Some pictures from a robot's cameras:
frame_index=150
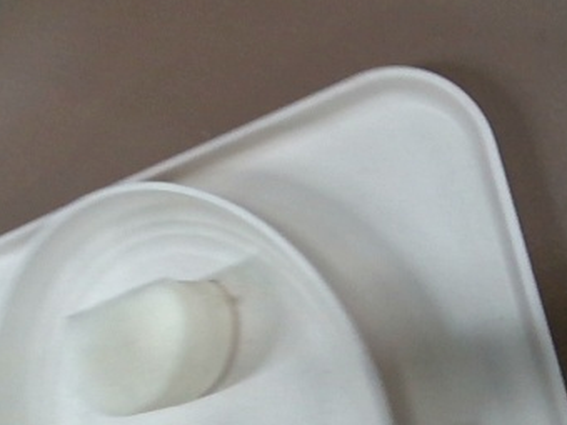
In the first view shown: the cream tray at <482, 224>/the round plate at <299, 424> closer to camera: the cream tray
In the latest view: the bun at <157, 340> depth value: 0.239 meters
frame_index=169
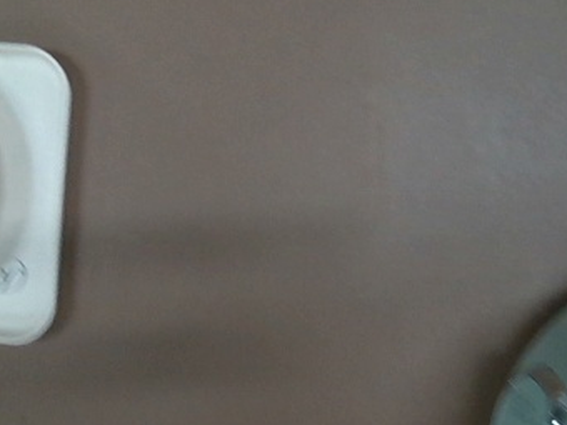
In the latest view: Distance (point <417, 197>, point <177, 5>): 0.218 meters
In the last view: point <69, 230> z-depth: 0.479 meters
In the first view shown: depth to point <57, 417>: 0.302 meters
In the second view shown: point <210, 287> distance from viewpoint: 0.472 meters
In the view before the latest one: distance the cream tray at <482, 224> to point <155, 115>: 0.144 meters
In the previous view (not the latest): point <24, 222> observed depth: 0.319 meters
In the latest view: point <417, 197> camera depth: 0.457 meters
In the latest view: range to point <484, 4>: 0.448 meters
